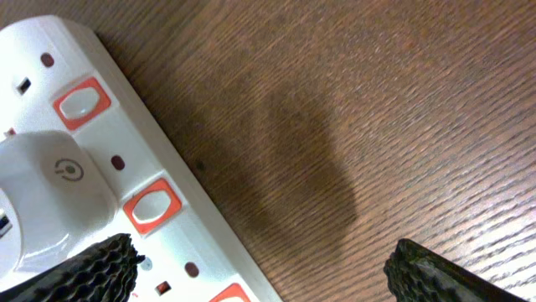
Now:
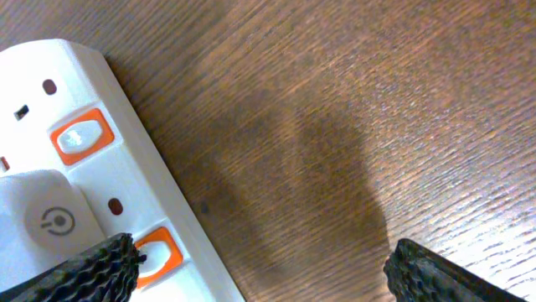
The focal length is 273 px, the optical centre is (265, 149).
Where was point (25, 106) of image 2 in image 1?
[27, 80]
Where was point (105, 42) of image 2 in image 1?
[94, 18]
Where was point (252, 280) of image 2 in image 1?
[246, 225]
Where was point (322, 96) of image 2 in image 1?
[295, 50]
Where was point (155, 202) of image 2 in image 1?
[153, 156]
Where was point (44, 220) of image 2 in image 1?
[57, 167]
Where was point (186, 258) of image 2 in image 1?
[184, 204]
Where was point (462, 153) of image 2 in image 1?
[423, 91]
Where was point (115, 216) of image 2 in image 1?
[118, 170]
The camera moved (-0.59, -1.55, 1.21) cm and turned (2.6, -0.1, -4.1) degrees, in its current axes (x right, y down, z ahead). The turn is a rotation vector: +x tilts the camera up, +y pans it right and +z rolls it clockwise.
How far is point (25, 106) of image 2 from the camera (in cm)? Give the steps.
Match in image 1: (27, 80)
Lens distortion: small
With the camera's turn undone = (27, 80) rotated by (-2.6, 0.1, 4.1) degrees = (36, 77)
Shift in y = 77 − 106 = -29 px
Pixels from centre = 77 − 149 = -72 px
Depth = (focal length × move down − pixels from centre × move ahead) ÷ shift = (273 × (-1.55) − (-72) × 1.21) ÷ (-29) = (-423.15 − (-87.12)) ÷ (-29) = -336.03 ÷ (-29) = 11.6 cm
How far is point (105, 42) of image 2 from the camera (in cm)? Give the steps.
Match in image 1: (94, 18)
Lens distortion: small
With the camera's turn undone = (94, 18) rotated by (-2.6, 0.1, 4.1) degrees = (107, 22)
Shift in y = 22 − 42 = -20 px
Pixels from centre = 22 − 149 = -127 px
Depth = (focal length × move down − pixels from centre × move ahead) ÷ shift = (273 × (-1.55) − (-127) × 1.21) ÷ (-20) = (-423.15 − (-153.67)) ÷ (-20) = -269.48 ÷ (-20) = 13.5 cm
